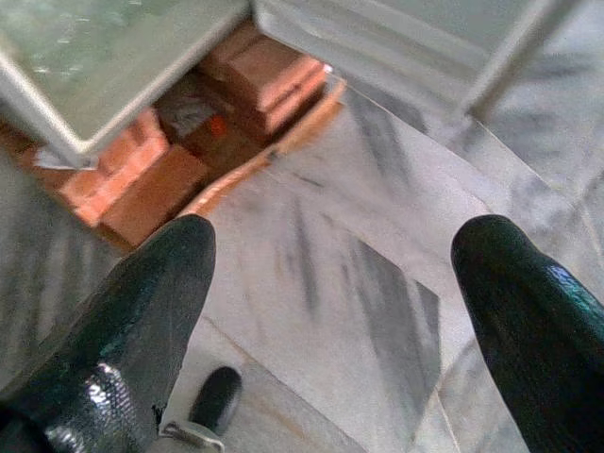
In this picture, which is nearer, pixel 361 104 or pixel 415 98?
pixel 415 98

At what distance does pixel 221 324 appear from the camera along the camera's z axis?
2.300 ft

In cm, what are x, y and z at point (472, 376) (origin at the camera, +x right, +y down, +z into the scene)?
(31.6, 28.4, 70.8)

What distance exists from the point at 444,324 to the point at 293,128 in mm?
488

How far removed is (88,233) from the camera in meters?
0.736

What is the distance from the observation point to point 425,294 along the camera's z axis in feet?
2.491

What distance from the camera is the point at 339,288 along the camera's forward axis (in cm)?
74.8

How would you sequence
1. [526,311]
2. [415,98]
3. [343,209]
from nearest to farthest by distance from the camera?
[526,311] → [415,98] → [343,209]

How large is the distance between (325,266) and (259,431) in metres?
0.314

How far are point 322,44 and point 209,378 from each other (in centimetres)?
57.5

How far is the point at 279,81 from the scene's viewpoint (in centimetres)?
69.1

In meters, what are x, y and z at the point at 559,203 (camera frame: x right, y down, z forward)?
(0.589, -0.045, 0.872)

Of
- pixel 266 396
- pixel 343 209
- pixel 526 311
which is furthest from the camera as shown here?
pixel 343 209

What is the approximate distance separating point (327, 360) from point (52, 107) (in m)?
0.569

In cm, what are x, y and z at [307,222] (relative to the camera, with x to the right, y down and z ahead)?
(1.0, -0.2, 79.4)

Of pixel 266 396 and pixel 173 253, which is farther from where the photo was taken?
pixel 266 396

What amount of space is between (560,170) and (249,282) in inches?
30.38

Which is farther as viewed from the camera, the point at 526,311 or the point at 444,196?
the point at 444,196

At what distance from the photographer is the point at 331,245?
78.1 cm

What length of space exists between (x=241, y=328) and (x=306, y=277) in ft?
0.510

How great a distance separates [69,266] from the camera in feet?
2.338

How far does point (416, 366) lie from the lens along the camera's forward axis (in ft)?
2.314

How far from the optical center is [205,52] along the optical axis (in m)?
0.586
